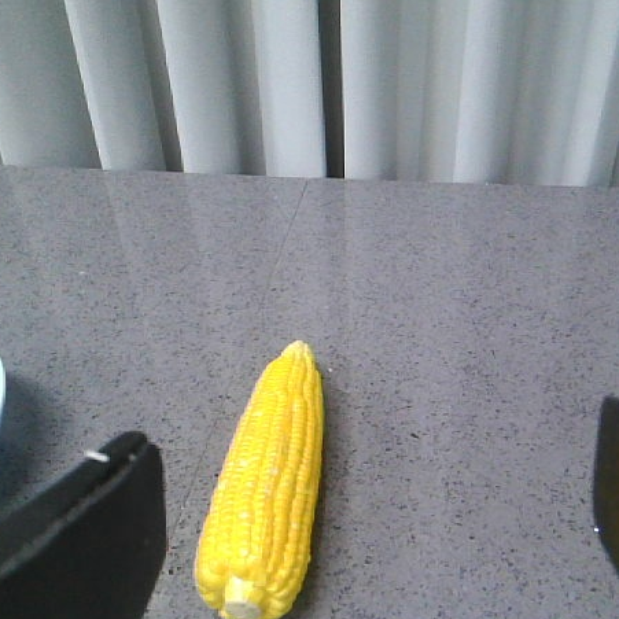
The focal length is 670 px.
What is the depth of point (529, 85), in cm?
66.6
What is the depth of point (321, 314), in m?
0.513
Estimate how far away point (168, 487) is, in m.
0.378
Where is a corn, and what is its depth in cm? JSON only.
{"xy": [254, 546], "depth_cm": 29.3}
